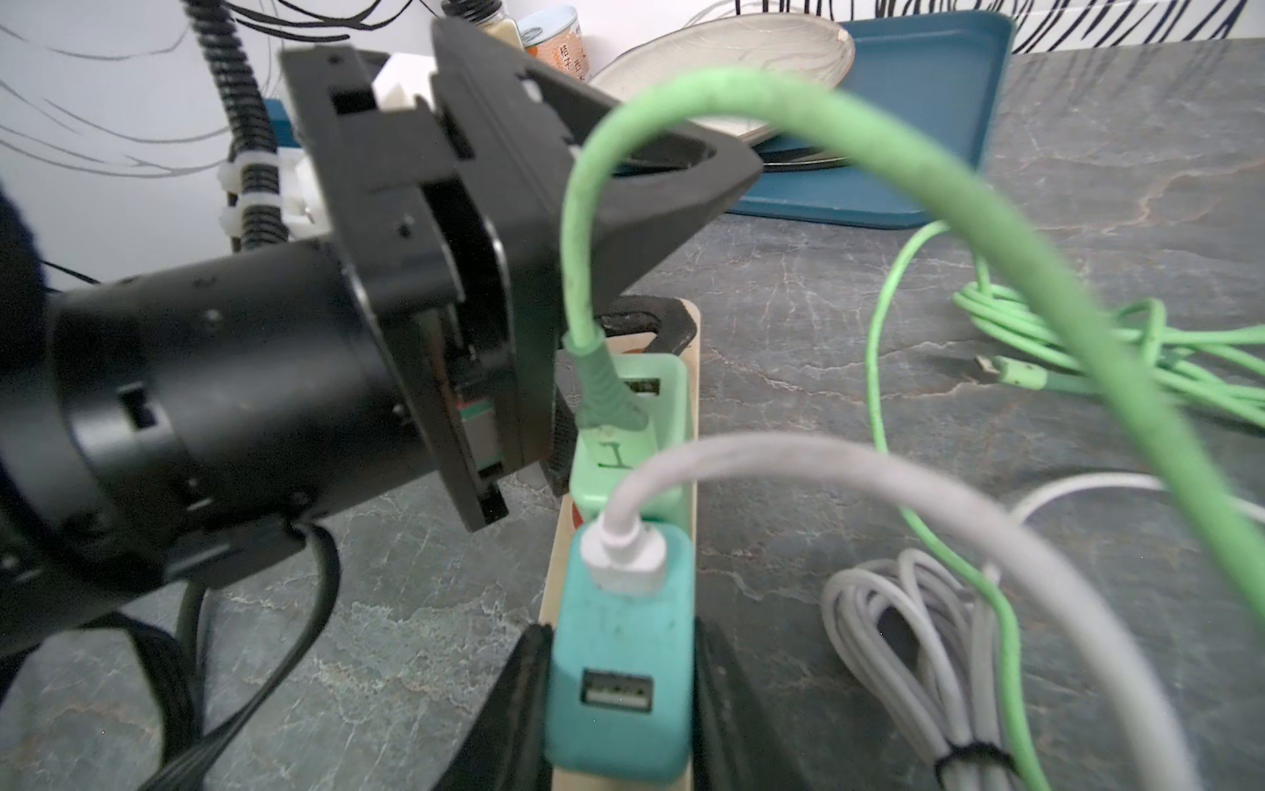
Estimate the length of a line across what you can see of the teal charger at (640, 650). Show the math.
True size ≈ 2.4 cm
Edge pixels: (553, 645), (693, 654)
Size in the image = √((693 − 553)² + (654 − 645)²) = 140 px
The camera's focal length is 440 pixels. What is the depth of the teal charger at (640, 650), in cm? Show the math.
Depth = focal length × true size ÷ size in the image = 440 × 2.4 ÷ 140 = 7.5 cm
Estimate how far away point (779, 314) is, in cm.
21.6
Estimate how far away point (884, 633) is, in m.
0.13
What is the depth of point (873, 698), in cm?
12.7
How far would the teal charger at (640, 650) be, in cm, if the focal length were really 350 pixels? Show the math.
Depth = focal length × true size ÷ size in the image = 350 × 2.4 ÷ 140 = 6.0 cm
